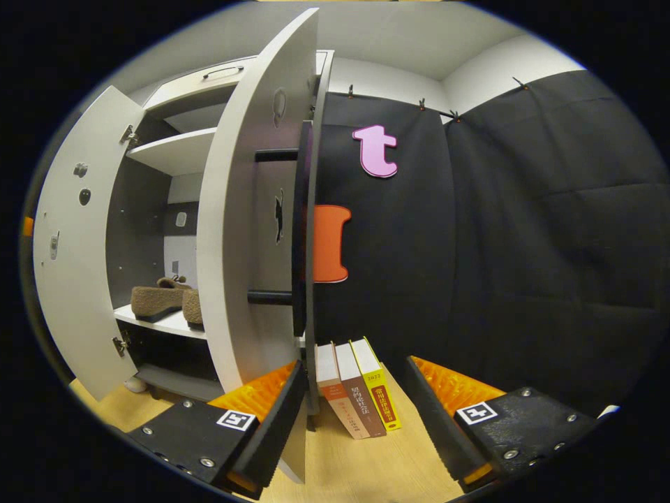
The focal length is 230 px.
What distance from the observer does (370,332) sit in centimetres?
73.6

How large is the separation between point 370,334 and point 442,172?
786 millimetres

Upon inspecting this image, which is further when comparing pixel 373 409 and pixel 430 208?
pixel 430 208

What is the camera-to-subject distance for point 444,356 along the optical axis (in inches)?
30.02

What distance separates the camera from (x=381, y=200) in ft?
2.528

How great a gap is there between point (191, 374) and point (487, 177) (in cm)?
126.0

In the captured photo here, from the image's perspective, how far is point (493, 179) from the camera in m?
0.660

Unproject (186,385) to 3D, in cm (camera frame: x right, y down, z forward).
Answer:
(-39.0, 38.1, 37.4)

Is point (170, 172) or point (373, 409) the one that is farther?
point (170, 172)

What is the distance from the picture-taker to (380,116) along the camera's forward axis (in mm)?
831

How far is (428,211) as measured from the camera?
78.5 centimetres

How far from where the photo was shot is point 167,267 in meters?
0.618

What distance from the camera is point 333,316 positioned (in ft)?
2.387

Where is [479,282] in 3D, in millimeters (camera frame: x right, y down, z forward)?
(533, 129, 699)

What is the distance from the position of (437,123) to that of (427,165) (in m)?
0.338

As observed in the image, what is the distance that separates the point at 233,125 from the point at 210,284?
0.094 metres

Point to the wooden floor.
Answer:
(382, 468)
